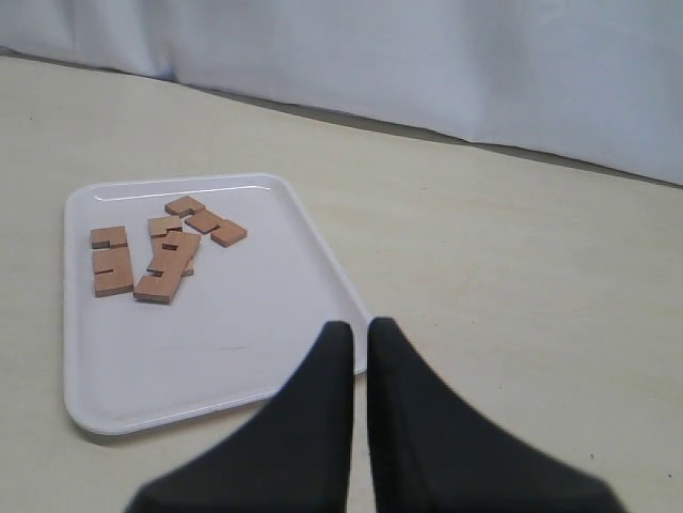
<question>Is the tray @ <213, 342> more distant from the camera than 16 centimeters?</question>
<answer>yes</answer>
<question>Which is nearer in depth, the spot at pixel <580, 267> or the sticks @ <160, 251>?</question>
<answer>the sticks @ <160, 251></answer>
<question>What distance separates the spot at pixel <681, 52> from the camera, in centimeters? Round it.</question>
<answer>55 centimeters</answer>
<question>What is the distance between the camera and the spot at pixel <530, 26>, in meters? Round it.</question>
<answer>0.56 meters</answer>
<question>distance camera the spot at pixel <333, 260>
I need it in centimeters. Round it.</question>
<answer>43 centimeters</answer>
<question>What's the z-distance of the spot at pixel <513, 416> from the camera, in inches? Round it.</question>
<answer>13 inches</answer>
